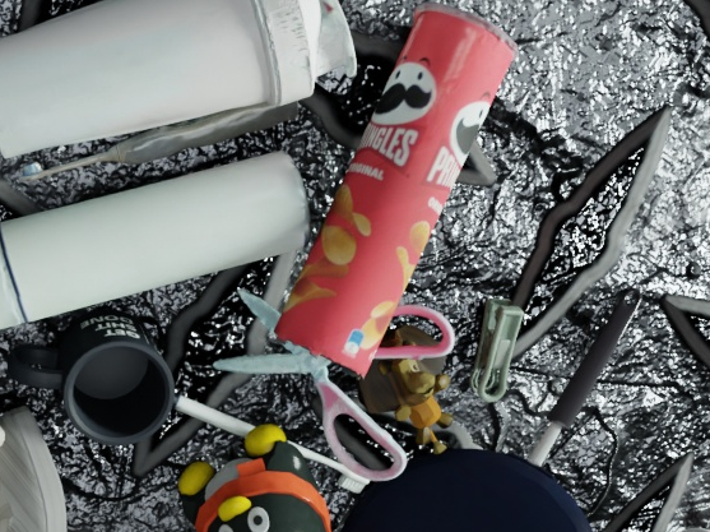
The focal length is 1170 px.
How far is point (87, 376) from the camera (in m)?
0.740
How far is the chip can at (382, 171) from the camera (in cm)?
76.0
